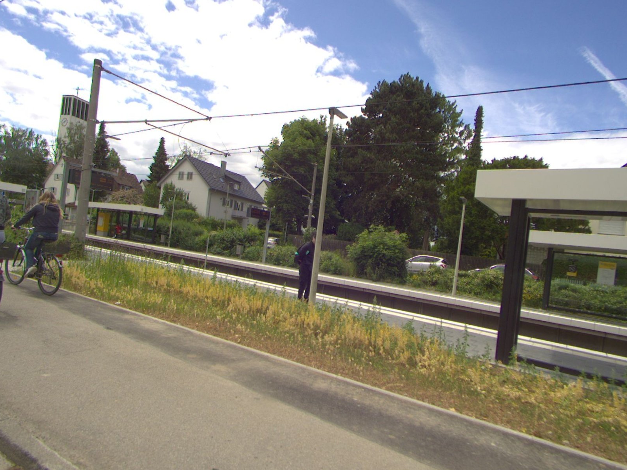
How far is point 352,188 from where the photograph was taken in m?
39.1

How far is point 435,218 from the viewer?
3443 centimetres

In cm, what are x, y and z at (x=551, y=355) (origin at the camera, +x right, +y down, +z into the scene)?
(402, 197, 667)

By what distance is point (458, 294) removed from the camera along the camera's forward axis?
1777 cm

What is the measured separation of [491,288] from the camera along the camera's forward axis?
1772 cm

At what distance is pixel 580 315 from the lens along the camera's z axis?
598 inches

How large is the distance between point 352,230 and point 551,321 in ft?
68.0

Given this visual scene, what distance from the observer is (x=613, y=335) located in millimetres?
12241

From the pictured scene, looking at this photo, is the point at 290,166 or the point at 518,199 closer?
the point at 518,199

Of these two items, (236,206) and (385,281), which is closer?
(385,281)

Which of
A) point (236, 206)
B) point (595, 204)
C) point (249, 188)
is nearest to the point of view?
point (595, 204)

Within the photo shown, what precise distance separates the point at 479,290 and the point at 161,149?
67.6m

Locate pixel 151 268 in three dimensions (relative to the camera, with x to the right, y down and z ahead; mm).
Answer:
(-3768, 739, 8834)

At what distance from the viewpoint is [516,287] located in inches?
225

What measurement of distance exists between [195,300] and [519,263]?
5.53 m

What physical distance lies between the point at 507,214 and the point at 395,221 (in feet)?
88.5

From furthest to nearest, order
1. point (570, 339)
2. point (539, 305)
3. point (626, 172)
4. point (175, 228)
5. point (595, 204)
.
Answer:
point (175, 228), point (539, 305), point (570, 339), point (595, 204), point (626, 172)

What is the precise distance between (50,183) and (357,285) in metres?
82.4

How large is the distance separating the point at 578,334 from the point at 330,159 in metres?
11.0

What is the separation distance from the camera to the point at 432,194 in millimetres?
34830

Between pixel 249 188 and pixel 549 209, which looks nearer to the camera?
pixel 549 209

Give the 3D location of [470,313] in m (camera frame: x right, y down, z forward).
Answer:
(6.05, 2.95, 15.15)

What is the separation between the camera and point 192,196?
52.2m
